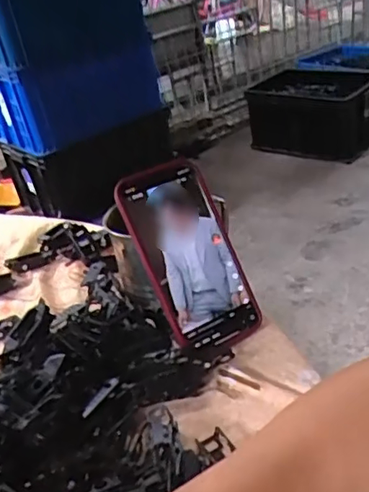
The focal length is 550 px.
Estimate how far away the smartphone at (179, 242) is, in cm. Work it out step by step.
Edges: (150, 168), (227, 348)
True span across the view ≈ 16.3 cm
Span in the image = √((227 - 150)² + (348 - 168)²) = 196 px
Depth = focal length × true span / span in the image = 550 × 16.3 / 196 = 45.7 cm
